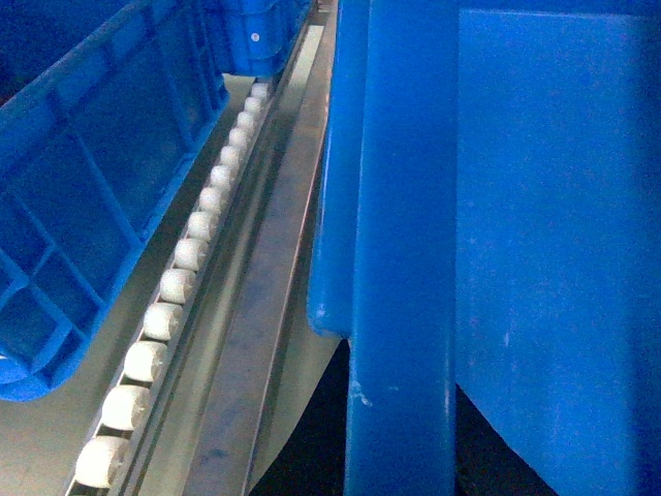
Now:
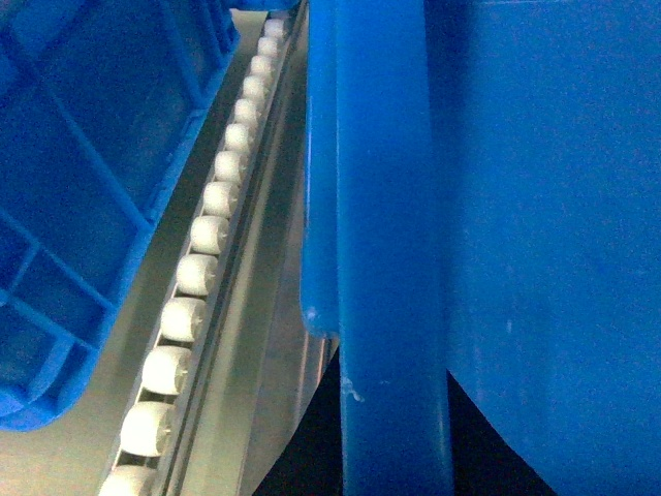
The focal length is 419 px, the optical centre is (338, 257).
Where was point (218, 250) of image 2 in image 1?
[197, 267]
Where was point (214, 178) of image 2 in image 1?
[198, 208]
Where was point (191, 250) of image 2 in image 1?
[174, 266]
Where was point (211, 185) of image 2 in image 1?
[195, 214]
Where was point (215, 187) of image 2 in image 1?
[198, 216]
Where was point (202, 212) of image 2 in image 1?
[186, 236]
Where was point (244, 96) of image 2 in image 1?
[229, 144]
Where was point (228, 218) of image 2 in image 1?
[208, 242]
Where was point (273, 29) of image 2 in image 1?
[258, 91]
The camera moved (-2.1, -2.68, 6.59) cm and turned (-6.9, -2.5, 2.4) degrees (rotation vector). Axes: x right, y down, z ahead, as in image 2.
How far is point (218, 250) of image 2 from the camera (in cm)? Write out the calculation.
Match in image 1: (197, 267)
Lens distortion: small
With the camera's turn undone = (197, 267) rotated by (6.9, 2.5, -2.4) degrees = (216, 222)
Parallax in y = 222 − 250 = -28 px
Pixels from centre = 222 − 257 = -35 px
Depth = (focal length × move down − pixels from centre × move ahead) ÷ parallax = (419 × (-2.68) − (-35) × 6.59) ÷ (-28) = (-1122.92 − (-230.65)) ÷ (-28) = -892.27 ÷ (-28) = 31.9 cm
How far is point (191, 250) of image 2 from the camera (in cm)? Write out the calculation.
Match in image 1: (174, 266)
Lens distortion: small
With the camera's turn undone = (174, 266) rotated by (6.9, 2.5, -2.4) degrees = (194, 222)
Parallax in y = 222 − 250 = -28 px
Pixels from centre = 222 − 257 = -35 px
Depth = (focal length × move down − pixels from centre × move ahead) ÷ parallax = (419 × (-2.68) − (-35) × 6.59) ÷ (-28) = (-1122.92 − (-230.65)) ÷ (-28) = -892.27 ÷ (-28) = 31.9 cm
